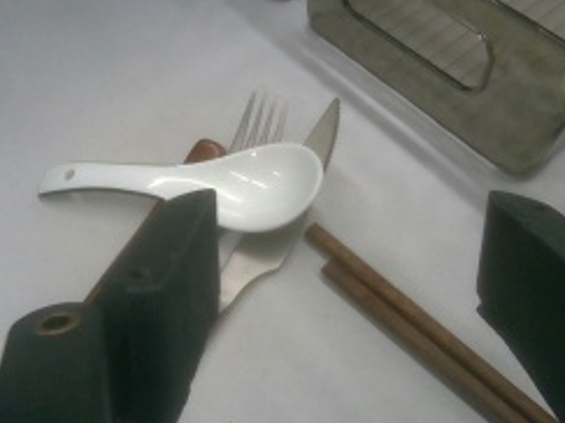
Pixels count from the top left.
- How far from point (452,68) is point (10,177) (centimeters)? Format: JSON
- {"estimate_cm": 22.6}
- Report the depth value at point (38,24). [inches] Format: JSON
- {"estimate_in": 12.0}
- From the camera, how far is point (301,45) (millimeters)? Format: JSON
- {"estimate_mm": 278}
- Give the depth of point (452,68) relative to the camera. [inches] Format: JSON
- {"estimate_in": 10.1}
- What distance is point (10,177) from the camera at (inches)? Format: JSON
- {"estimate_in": 9.7}
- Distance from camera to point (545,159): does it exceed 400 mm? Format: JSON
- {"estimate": false}
